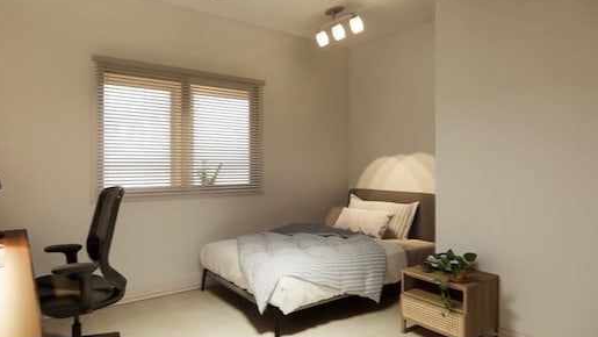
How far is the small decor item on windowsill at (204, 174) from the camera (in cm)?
385.9
